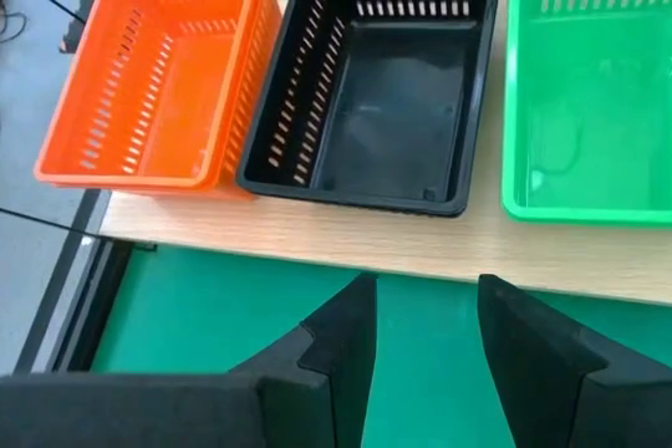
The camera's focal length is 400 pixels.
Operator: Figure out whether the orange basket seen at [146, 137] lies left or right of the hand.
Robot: Left
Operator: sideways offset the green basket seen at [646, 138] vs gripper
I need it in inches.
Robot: Right 4.9 in
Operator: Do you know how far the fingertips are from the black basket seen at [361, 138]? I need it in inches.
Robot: 6.6 in
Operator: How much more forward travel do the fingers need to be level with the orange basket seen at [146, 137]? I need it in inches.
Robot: 7.5 in
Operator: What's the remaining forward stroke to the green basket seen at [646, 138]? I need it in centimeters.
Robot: 12.0 cm
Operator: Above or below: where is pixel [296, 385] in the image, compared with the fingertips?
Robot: Below
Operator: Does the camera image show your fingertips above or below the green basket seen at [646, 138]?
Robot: Below
